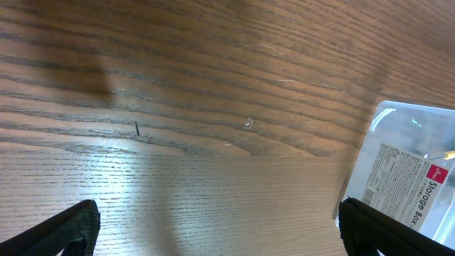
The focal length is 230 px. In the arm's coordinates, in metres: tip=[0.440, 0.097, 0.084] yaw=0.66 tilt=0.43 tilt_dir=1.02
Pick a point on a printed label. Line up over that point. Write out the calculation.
Printed label: at (407, 180)
Where the gripper would land: (179, 137)
Offset right in the picture ≈ 0.192 m
Offset up in the picture ≈ -0.046 m
Picture right, in the arm's axes = (cos(yaw), sin(yaw)) = (cos(0.66), sin(0.66)) = (0.790, 0.613)
Picture up, in the arm's axes = (-sin(yaw), cos(yaw)) = (-0.613, 0.790)
Move = offset right × picture right + offset up × picture up = 0.192 × (0.790, 0.613) + (-0.046) × (-0.613, 0.790) = (0.180, 0.081) m
Goal = tip + move = (0.440, 0.097) + (0.180, 0.081) = (0.620, 0.178) m
Length of the move = √(0.180² + 0.081²) = 0.197 m
Lined up before the move (within 0.02 m)? 0.197 ≥ 0.02, so no
